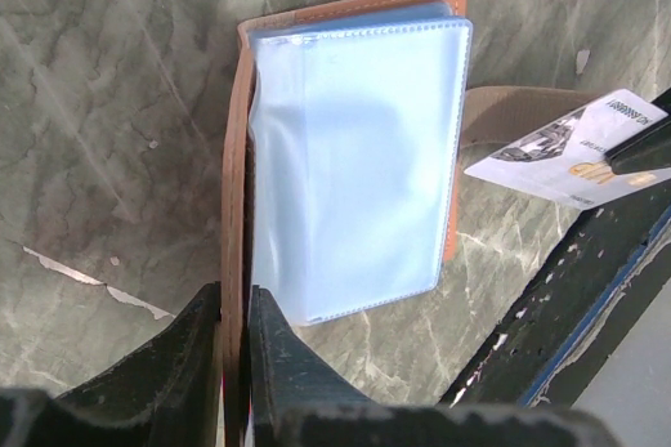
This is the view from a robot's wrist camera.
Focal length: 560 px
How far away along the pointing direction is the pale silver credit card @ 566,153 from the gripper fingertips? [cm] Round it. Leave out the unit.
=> 6
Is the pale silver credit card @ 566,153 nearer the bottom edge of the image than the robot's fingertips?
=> no
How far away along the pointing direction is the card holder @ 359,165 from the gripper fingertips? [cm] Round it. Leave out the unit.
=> 4
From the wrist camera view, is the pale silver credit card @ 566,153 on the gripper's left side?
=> no
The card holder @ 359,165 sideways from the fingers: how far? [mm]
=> right by 36
